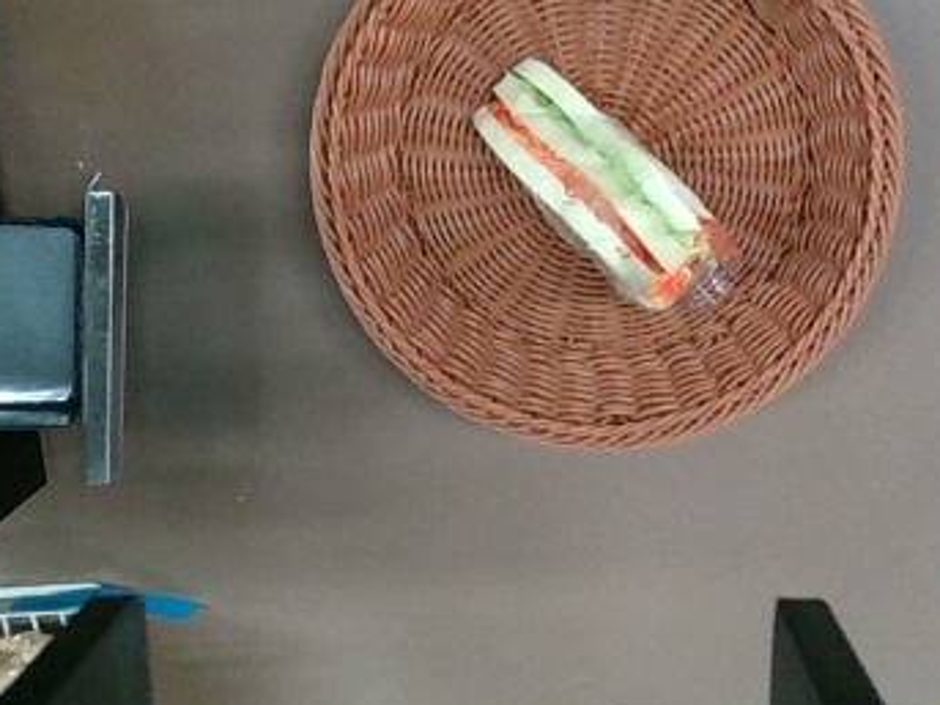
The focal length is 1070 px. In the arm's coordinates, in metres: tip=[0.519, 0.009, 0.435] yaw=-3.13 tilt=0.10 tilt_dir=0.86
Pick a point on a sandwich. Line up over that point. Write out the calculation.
Sandwich: pixel (601, 185)
Spot straight below the gripper: (564, 213)
Gap right in the image ≈ 0.017 m
Gap up in the image ≈ 0.013 m
Image right, in the arm's axes = (cos(yaw), sin(yaw)) = (cos(-3.13), sin(-3.13)) = (-1.000, -0.012)
Image up, in the arm's axes = (-sin(yaw), cos(yaw)) = (0.012, -1.000)
Move = gap right × image right + gap up × image up = 0.017 × (-1.000, -0.012) + 0.013 × (0.012, -1.000) = (-0.017, -0.013) m
Target = tip + move = (0.519, 0.009) + (-0.017, -0.013) = (0.502, -0.004) m
Length of the move = √((-0.017)² + (-0.013)²) = 0.021 m
Lined up to begin with (within 0.02 m)? 0.021 ≥ 0.02, so no
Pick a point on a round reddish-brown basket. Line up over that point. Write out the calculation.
Round reddish-brown basket: pixel (459, 316)
Spot straight below the gripper: (564, 213)
Gap right in the image ≈ -0.061 m
Gap up in the image ≈ -0.071 m
Image right, in the arm's axes = (cos(yaw), sin(yaw)) = (cos(-3.13), sin(-3.13)) = (-1.000, -0.012)
Image up, in the arm's axes = (-sin(yaw), cos(yaw)) = (0.012, -1.000)
Move = gap right × image right + gap up × image up = -0.061 × (-1.000, -0.012) + (-0.071) × (0.012, -1.000) = (0.060, 0.072) m
Target = tip + move = (0.519, 0.009) + (0.060, 0.072) = (0.579, 0.081) m
Length of the move = √(0.060² + 0.072²) = 0.094 m
Lined up to begin with (within 0.02 m)? 0.094 ≥ 0.02, so no
